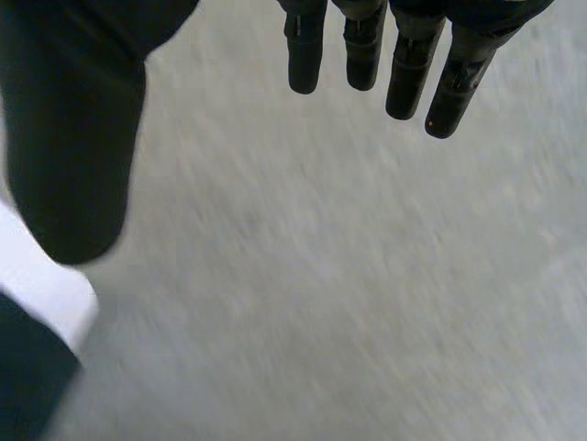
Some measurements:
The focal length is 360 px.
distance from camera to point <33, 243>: 20.7 inches
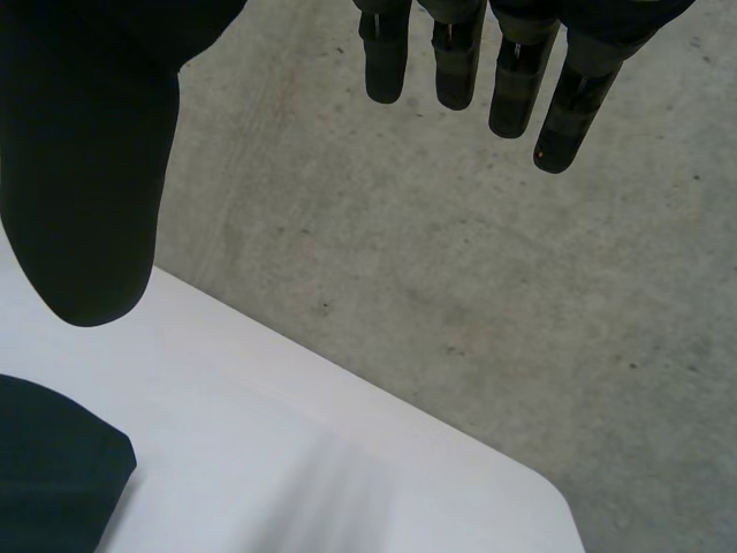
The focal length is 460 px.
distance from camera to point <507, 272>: 25.4 inches
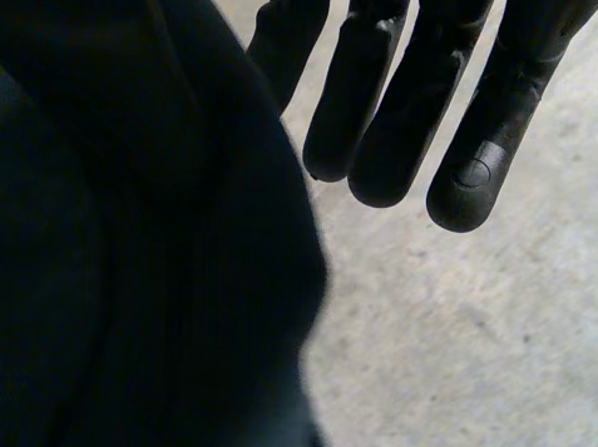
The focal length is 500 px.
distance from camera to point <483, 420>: 26.2 inches
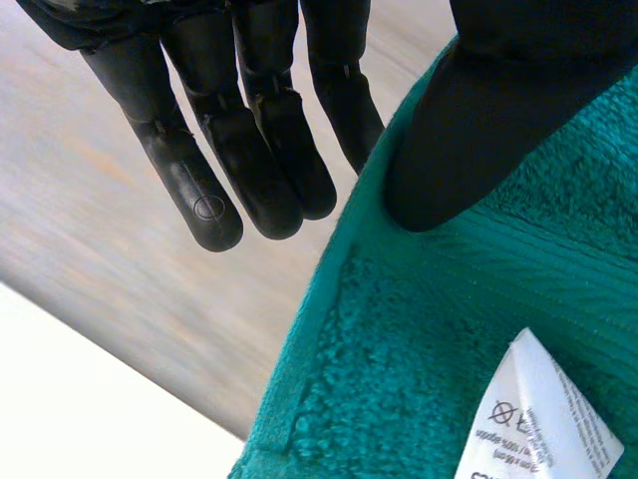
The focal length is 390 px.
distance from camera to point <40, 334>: 20.8 inches
